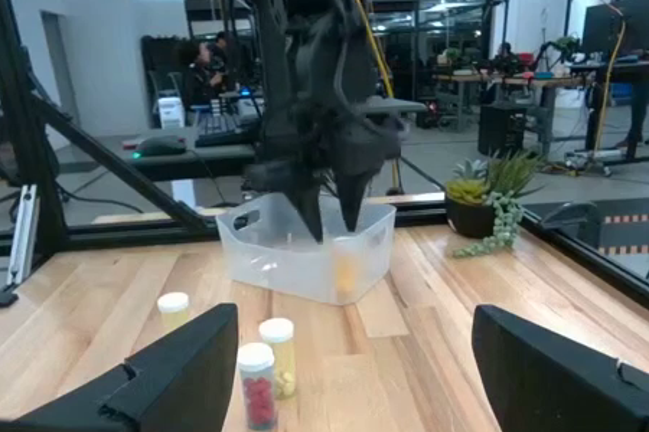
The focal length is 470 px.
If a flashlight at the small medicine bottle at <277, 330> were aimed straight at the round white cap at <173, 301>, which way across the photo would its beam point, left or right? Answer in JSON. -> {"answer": "left"}
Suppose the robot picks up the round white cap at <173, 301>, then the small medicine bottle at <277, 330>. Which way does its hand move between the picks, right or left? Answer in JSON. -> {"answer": "right"}
